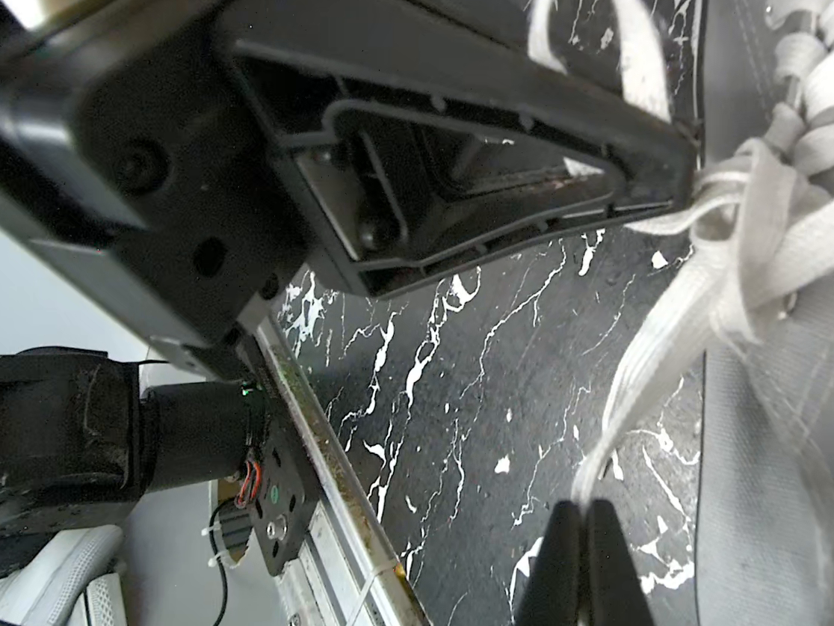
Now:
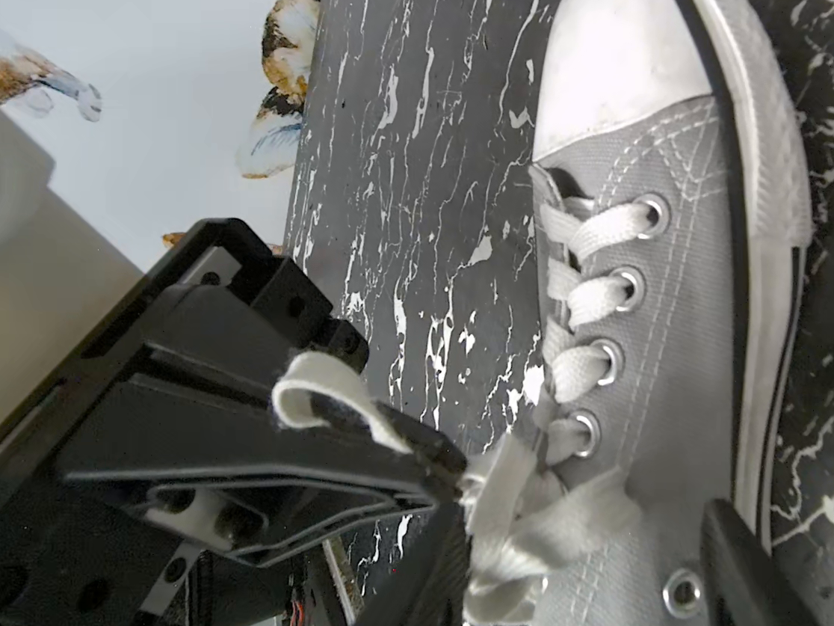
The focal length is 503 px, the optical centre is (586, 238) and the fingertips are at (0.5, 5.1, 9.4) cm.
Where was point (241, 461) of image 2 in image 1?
[464, 85]
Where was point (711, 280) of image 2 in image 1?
out of view
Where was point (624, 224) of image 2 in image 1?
out of view
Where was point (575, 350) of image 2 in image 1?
out of view
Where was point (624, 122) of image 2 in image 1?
out of view
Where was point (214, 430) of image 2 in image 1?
[425, 43]
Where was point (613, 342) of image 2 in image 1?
out of view
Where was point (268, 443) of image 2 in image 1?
[496, 75]
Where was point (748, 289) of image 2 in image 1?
out of view
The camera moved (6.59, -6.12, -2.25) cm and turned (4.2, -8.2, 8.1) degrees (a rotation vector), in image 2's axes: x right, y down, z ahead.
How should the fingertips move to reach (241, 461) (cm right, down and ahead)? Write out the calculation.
In image 1: (464, 85)
Lens distortion: small
Corrected for the turn = (464, 85) rotated by (-4.2, 8.2, -8.1) degrees = (523, 141)
Shift in y = 141 - 461 = -320 px
Pixels from centre = 141 - 238 = -97 px
Depth = (focal length * move down - pixels from centre * move ahead) / shift = (503 * (-6.12) - (-97) * (-2.25)) / (-320) = (-3078.36 - 218.25) / (-320) = -3296.61 / (-320) = 10.3 cm
Right of the camera ~ -7.1 cm
Down from the camera ~ 4.3 cm
Offset = (right, down, depth) - fingertips = (-7.1, 4.3, 10.3) - (0.5, 5.1, 9.4) = (-7.6, -0.8, 0.9) cm
Between the fingers? no
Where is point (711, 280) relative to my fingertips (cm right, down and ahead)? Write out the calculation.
In image 1: out of view, so can't triangulate
Depth ~ 11.0 cm
Right of the camera = (x - centre x) * depth / focal length = (711 - 586) * 11.0 / 503 = 2.7 cm
Down from the camera = (y - centre y) * depth / focal length = (280 - 238) * 11.0 / 503 = 0.9 cm
Offset = (right, down, depth) - fingertips = (2.7, 0.9, 11.0) - (0.5, 5.1, 9.4) = (2.2, -4.2, 1.6) cm
Between the fingers? no
